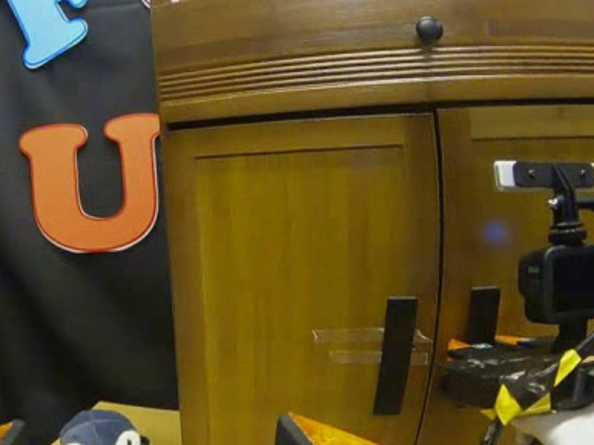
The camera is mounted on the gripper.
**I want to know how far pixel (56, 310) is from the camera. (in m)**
1.06 m

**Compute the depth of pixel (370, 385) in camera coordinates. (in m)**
0.53 m

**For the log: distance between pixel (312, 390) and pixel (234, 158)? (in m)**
0.31 m

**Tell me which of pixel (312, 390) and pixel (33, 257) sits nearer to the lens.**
Pixel (312, 390)

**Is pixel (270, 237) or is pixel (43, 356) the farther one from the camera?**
Pixel (43, 356)

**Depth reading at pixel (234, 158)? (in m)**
0.51 m

